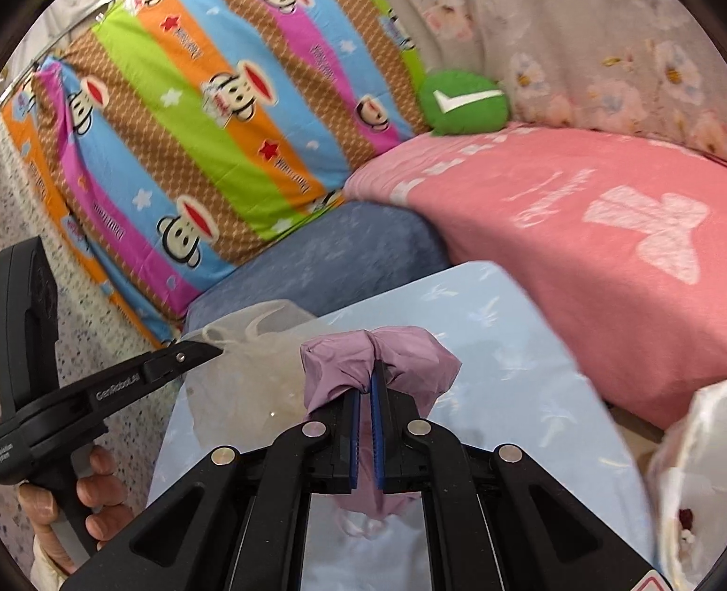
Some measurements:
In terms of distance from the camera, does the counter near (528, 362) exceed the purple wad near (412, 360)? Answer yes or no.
Yes
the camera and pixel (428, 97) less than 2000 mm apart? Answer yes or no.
Yes
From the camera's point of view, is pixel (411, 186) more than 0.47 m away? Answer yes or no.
Yes
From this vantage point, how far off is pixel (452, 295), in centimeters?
41 cm
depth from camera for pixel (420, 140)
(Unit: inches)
38 in
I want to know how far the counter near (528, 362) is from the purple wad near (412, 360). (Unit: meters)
0.22 m
